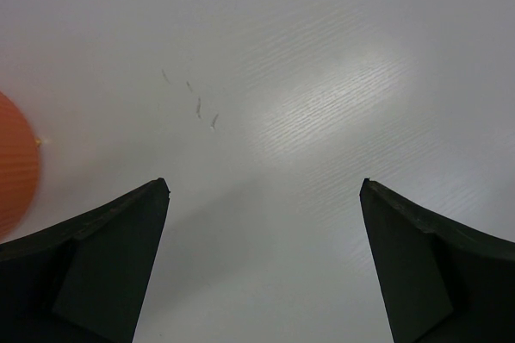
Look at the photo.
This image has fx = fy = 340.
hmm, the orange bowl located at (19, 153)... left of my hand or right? Easy: left.
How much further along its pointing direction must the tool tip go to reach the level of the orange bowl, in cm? Approximately 6.0 cm.
